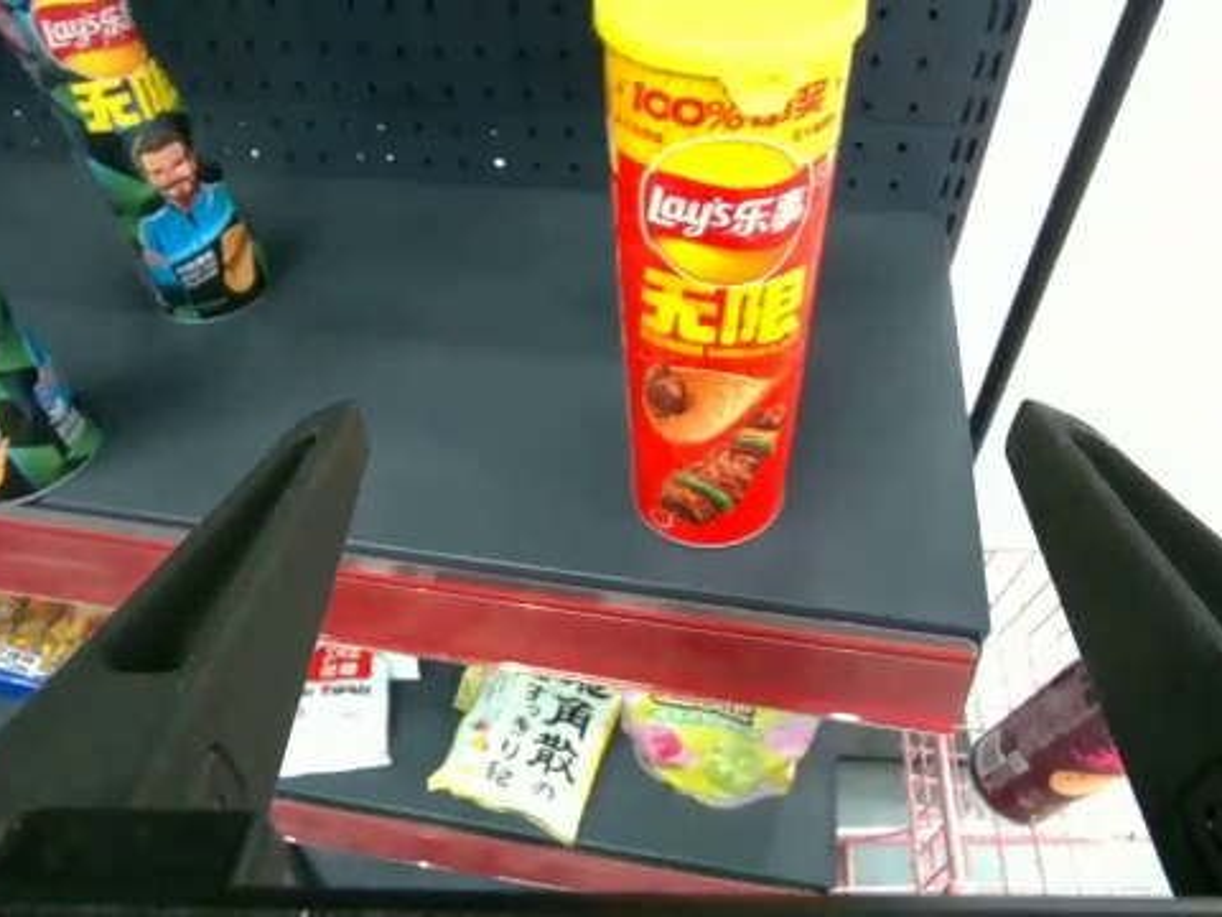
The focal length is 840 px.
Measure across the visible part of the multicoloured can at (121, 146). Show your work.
Physical size: about 5.2 cm
Opposite edges: (87, 167), (183, 110)
Size in pixels = sqrt((183 - 87)^2 + (167 - 110)^2) = 112 px
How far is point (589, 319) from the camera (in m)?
0.458
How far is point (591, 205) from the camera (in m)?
0.538
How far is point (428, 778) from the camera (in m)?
0.706
